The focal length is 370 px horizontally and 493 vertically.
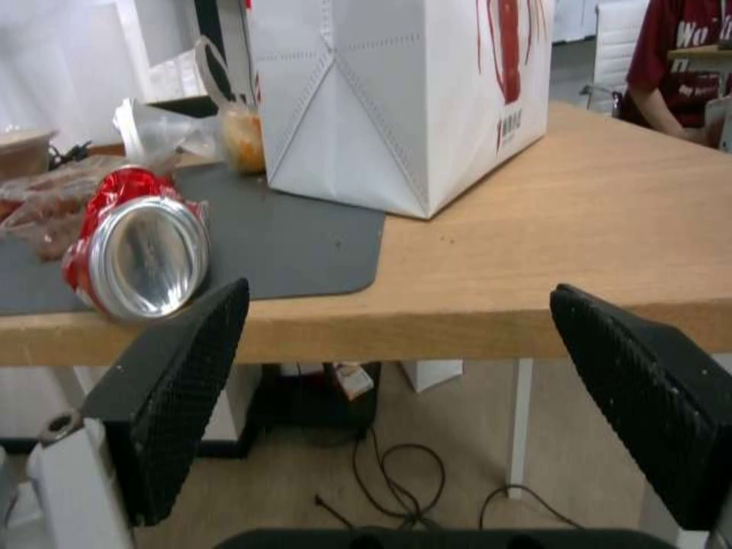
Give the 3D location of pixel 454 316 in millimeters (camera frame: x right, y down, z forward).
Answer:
(40, 15, 175)

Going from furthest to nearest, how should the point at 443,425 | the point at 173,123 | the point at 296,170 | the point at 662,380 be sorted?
1. the point at 443,425
2. the point at 173,123
3. the point at 296,170
4. the point at 662,380

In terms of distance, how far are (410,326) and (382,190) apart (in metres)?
0.130

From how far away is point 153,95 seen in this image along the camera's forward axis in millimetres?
805

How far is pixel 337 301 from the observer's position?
0.194 m

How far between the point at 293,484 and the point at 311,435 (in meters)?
0.154

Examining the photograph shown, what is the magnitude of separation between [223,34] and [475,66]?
0.870 m

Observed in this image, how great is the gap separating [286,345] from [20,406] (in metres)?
1.497

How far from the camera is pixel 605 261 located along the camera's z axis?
198 mm

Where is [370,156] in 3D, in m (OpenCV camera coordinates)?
(0.001, -0.069, 0.291)

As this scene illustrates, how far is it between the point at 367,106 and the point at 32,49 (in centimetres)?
97.1

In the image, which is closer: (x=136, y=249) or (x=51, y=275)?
(x=136, y=249)

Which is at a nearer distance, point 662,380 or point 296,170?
point 662,380

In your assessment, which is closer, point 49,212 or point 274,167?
point 49,212

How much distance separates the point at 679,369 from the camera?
0.079 m

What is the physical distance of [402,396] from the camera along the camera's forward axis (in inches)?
50.15

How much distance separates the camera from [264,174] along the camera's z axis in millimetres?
456

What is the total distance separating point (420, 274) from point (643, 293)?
4.15 inches

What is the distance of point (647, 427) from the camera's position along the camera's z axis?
0.273ft

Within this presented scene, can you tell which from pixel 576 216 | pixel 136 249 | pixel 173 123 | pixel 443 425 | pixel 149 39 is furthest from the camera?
pixel 443 425

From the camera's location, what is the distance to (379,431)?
3.816ft

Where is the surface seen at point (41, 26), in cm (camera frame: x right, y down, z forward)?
(-72.1, -40.8, 80.2)

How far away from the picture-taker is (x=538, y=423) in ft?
3.671
